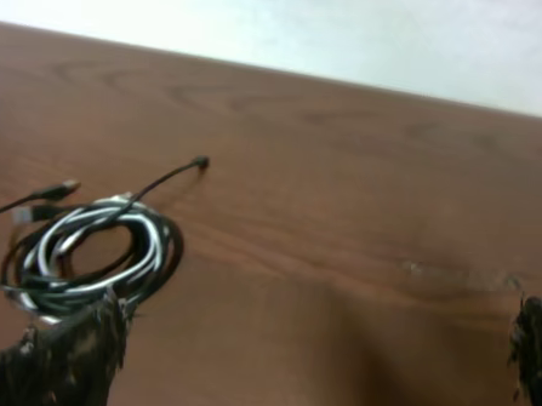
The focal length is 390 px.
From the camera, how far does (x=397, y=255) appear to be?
1.189 ft

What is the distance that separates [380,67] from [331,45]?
7.6cm

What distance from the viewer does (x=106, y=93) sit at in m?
0.567

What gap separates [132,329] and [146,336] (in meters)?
0.013

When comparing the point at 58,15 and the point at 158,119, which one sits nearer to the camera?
the point at 158,119

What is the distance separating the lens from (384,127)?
1.637 ft

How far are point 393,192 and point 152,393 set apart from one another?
29.3 cm

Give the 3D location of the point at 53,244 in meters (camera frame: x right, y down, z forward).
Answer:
(-0.188, 0.036, 0.363)

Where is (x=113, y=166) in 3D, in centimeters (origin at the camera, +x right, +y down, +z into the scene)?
(-17.5, -4.1, 46.1)

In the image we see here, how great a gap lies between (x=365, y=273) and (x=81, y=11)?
0.618m

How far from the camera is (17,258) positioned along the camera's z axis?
1.153 ft

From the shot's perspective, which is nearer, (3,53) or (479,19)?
(479,19)

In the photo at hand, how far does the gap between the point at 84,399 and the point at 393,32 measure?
0.536 meters

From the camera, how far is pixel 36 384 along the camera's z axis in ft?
0.249

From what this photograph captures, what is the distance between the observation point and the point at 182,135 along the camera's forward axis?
0.497m

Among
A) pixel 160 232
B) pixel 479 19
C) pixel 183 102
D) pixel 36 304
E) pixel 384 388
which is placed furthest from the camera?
pixel 183 102

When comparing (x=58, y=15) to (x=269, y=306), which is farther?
(x=58, y=15)

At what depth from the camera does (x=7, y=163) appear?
1.543 ft

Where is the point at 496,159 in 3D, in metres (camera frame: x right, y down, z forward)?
(0.275, -0.053, 0.452)

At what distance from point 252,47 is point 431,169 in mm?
326

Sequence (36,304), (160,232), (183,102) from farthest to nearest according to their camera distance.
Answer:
1. (183,102)
2. (160,232)
3. (36,304)

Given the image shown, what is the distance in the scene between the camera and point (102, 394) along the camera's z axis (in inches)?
3.76

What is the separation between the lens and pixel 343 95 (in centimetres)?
55.6
